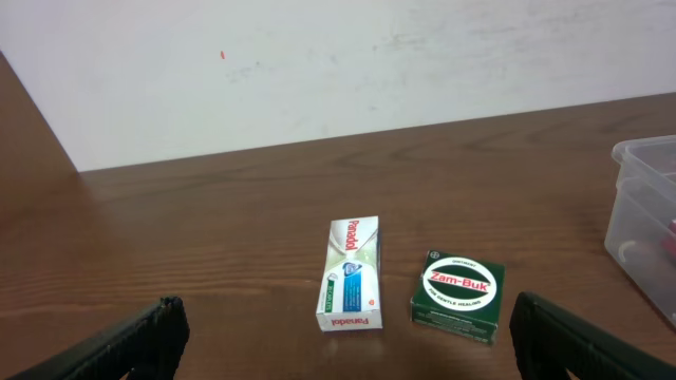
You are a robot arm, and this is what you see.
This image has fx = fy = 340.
(1) 100 mm of clearance, enough for the dark green square box at (456, 300)? Yes or no?
Solution: yes
(2) Estimate the white rectangular carton at (349, 305)'s real width, not how big it looks in the image.
Solution: I'd estimate 47 mm.
(3) What's the depth of the white rectangular carton at (349, 305) in this frame?
Solution: 268 mm or so.
(4) Work out how far the dark green square box at (456, 300) is from the white rectangular carton at (349, 305).
Solution: Looks like 82 mm.
